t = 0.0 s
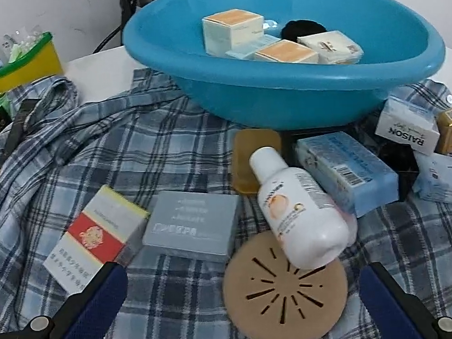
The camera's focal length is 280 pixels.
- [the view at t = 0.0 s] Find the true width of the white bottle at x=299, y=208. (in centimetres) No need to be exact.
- Approximately 4 centimetres
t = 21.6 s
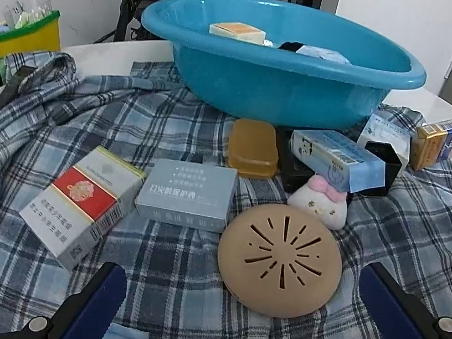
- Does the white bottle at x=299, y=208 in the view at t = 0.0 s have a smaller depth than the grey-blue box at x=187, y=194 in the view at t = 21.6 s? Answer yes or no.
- Yes
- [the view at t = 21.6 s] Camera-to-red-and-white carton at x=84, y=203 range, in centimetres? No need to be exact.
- Approximately 17 centimetres
